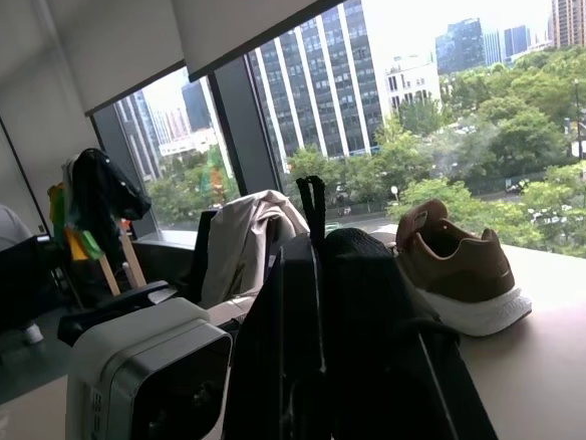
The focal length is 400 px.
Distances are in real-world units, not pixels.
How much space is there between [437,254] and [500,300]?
0.087m

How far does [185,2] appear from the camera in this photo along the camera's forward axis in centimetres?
118.0

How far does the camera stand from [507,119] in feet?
3.133

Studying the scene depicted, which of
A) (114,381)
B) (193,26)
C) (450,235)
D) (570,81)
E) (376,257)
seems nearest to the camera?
(376,257)

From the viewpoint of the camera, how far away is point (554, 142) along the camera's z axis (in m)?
0.904

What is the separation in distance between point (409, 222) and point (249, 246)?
50.5 cm

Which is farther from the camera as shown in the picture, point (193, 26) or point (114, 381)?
point (193, 26)

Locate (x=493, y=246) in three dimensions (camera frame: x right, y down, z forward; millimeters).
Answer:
(209, 28, 419)

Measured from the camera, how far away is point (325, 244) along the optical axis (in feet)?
0.261

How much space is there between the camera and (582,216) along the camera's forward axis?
906 mm

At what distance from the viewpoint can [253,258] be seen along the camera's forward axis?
0.927 m

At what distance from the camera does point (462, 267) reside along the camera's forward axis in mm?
430

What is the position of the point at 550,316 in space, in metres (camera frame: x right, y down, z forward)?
(0.281, 0.106, 0.438)

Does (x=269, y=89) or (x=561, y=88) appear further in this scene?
(x=269, y=89)

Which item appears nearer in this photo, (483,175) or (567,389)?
(567,389)

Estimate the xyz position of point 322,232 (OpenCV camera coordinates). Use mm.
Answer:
(6, 3, 85)

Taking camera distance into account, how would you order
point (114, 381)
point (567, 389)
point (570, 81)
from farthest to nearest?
point (570, 81), point (567, 389), point (114, 381)

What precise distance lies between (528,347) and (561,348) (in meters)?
0.028

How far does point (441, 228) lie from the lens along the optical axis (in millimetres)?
491

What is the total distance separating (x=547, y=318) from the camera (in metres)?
0.435

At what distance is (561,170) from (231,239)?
77.9 centimetres

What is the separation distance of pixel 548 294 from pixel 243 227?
64.1cm

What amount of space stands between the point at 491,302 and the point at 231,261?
25.99 inches
